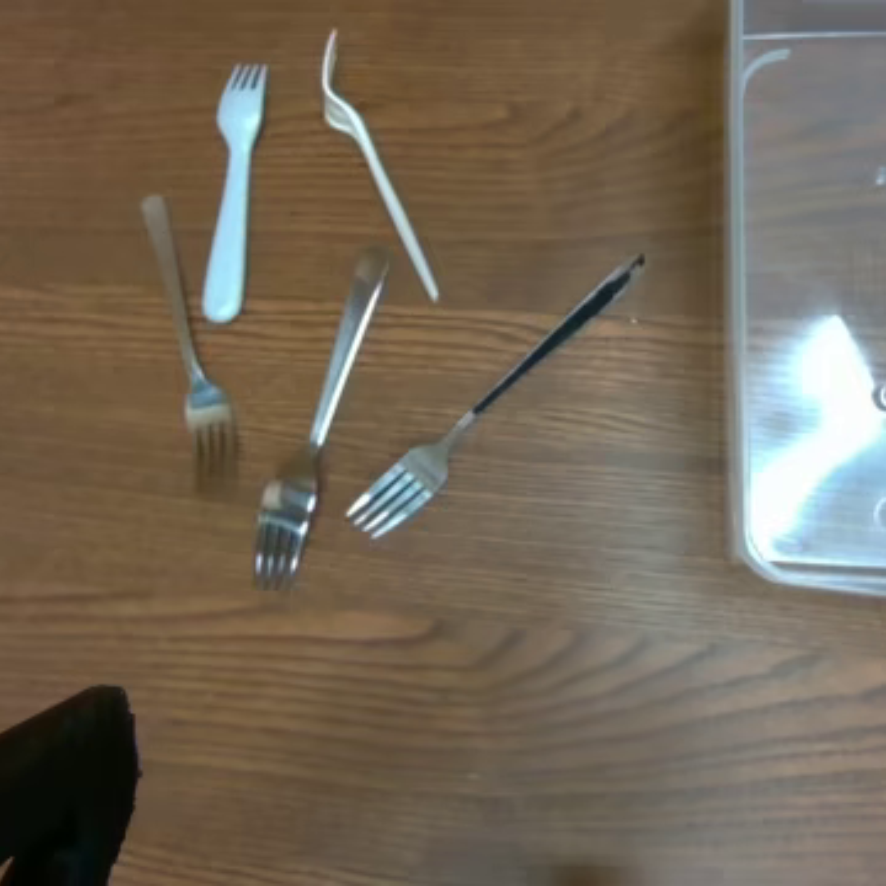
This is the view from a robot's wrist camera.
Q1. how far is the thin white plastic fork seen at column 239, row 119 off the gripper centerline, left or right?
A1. The sideways correction needed to align the end effector with the thin white plastic fork seen at column 239, row 119 is 165mm left.

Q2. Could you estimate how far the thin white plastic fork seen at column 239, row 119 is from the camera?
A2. In this image, the depth of the thin white plastic fork seen at column 239, row 119 is roughly 451mm.

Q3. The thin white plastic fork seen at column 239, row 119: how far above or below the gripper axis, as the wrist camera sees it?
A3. According to the wrist camera, the thin white plastic fork seen at column 239, row 119 sits relative to the claw's center line at 40mm up.

